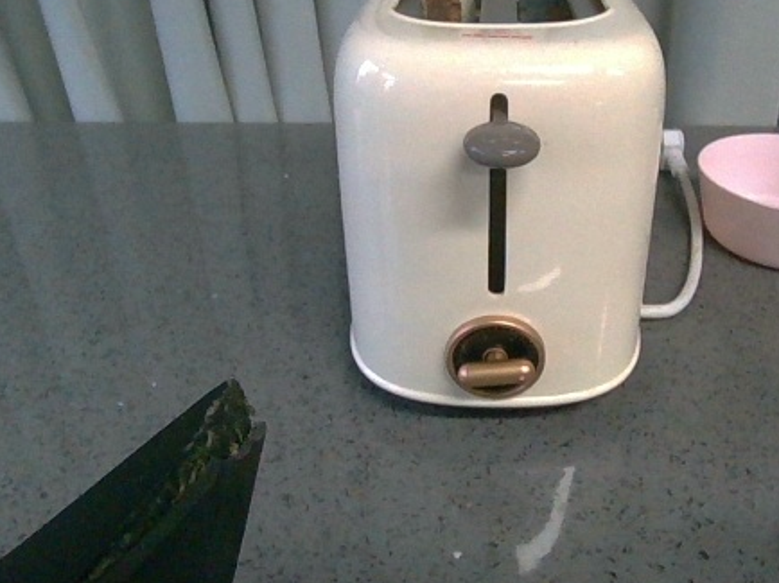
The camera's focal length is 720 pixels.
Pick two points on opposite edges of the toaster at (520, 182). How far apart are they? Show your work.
Physical span ≈ 11.9 cm
Opposite edges: (340, 182), (656, 182)
Span in the image = 656 − 340 = 316 px
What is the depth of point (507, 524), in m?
0.264
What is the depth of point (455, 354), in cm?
27.6
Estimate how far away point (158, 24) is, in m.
0.577
